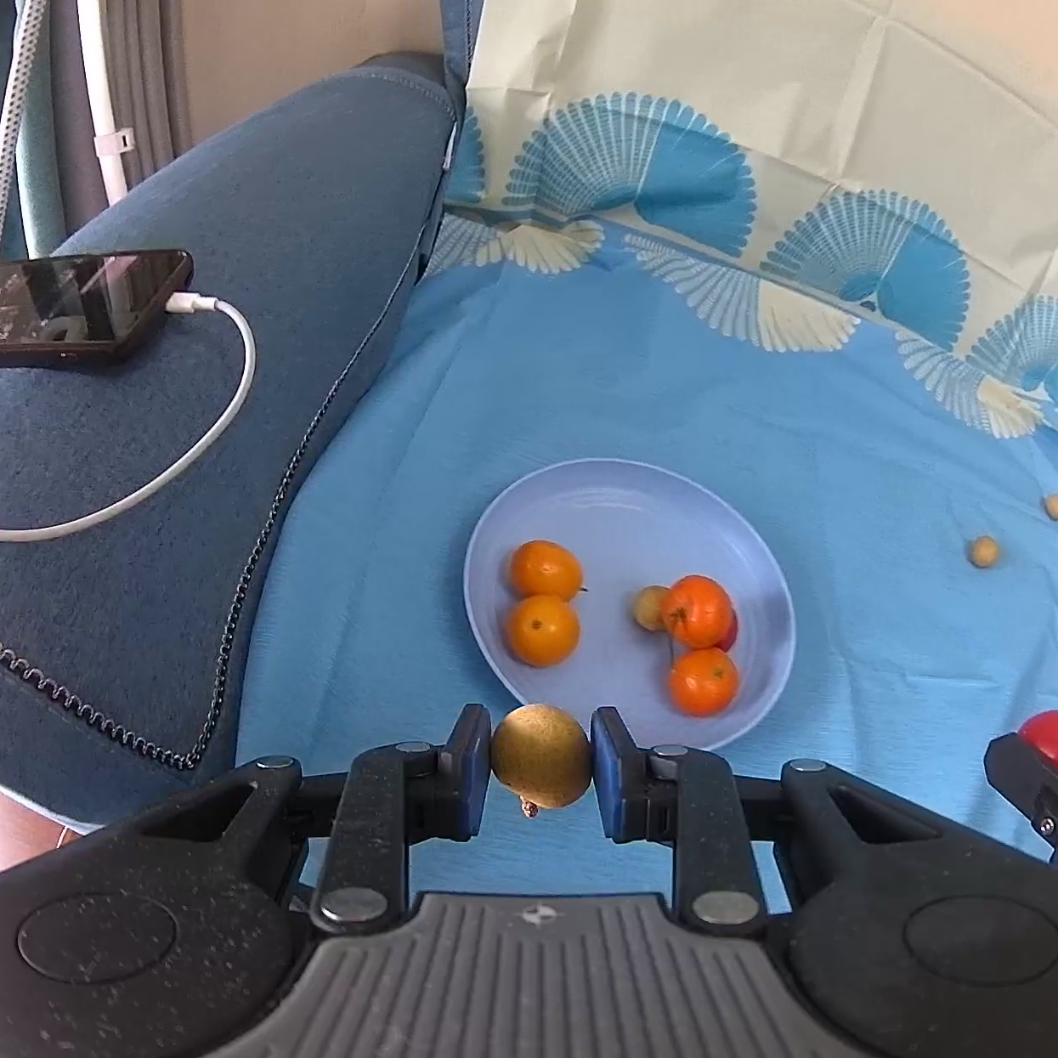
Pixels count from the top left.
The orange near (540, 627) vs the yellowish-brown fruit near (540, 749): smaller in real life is the yellowish-brown fruit.
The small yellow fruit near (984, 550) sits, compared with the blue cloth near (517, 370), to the right in the photo.
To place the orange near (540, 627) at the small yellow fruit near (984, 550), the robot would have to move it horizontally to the right in the image.
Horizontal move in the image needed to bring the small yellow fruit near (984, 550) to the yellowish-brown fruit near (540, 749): left.
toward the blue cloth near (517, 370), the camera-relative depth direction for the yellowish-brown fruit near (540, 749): farther
